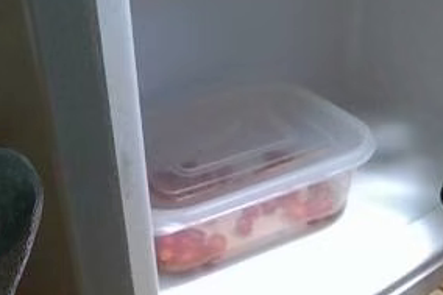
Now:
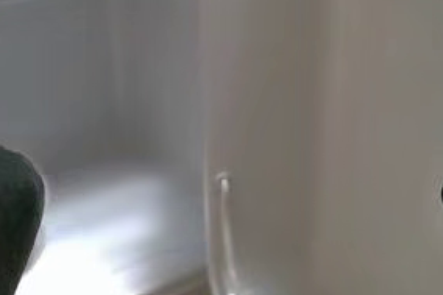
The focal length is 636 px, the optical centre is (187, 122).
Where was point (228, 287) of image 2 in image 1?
out of view
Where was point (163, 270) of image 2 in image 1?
out of view
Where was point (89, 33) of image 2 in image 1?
out of view
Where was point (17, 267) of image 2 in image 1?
on the gripper
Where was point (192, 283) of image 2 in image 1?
out of view
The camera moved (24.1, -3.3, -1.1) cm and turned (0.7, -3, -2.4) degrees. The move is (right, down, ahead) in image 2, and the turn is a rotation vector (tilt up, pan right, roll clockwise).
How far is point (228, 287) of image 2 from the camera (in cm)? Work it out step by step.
Same point in image 1: out of view, so can't triangulate
Depth ~ 40.3 cm
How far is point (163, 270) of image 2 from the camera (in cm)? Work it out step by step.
Same point in image 1: out of view, so can't triangulate
Depth ~ 45.4 cm
